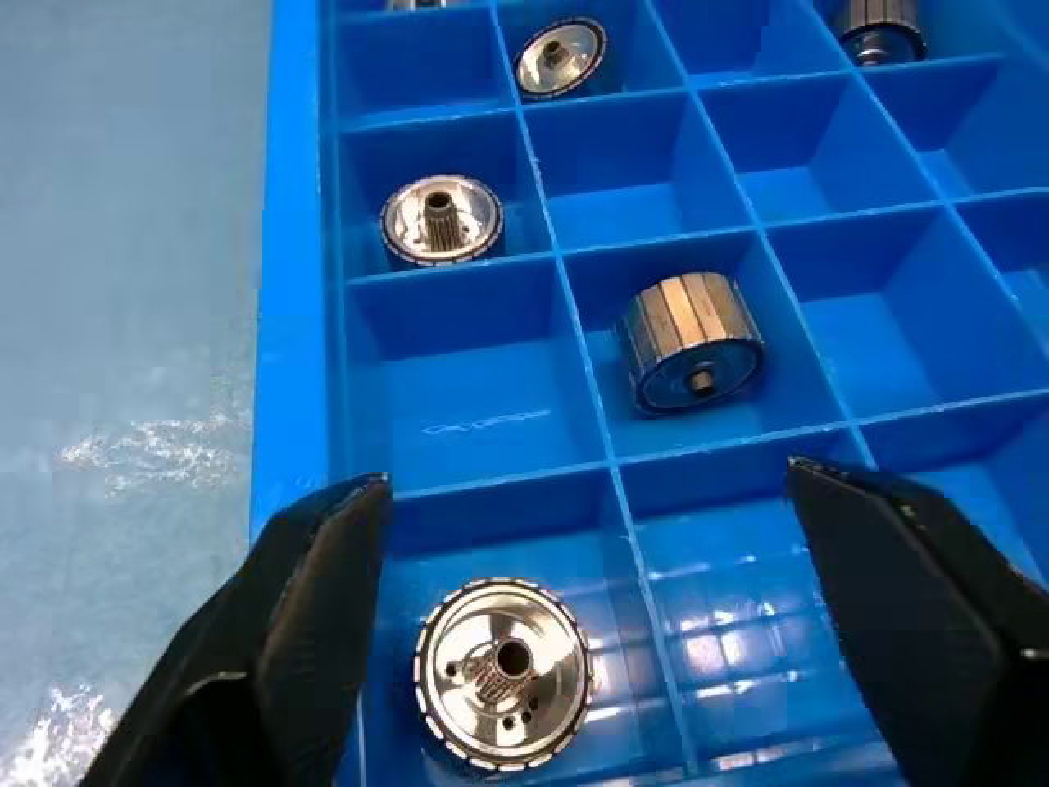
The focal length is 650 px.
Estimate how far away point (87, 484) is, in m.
0.166
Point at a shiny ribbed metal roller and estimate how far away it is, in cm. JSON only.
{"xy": [690, 340], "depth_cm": 14.8}
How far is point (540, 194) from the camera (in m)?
0.164
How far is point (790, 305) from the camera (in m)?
0.145
